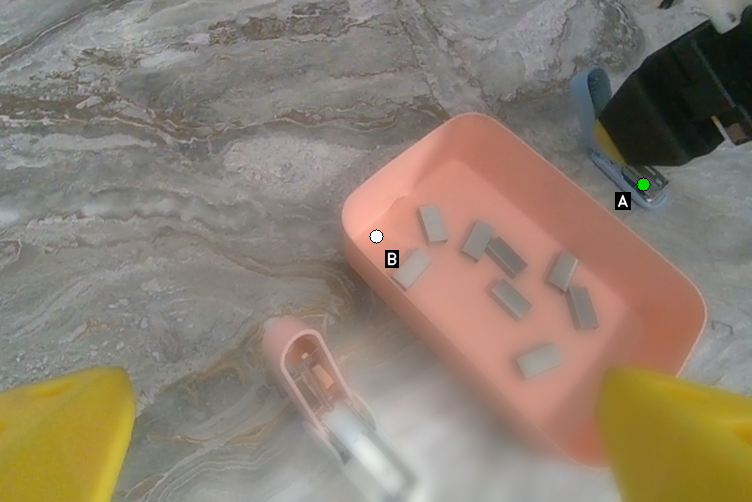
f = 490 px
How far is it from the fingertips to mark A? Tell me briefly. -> I'd put it at 12.9 inches.
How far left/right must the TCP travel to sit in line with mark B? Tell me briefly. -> Looks like 0.3 inches to the right.
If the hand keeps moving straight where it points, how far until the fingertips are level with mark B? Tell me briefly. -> Mark B is 7.9 inches ahead.
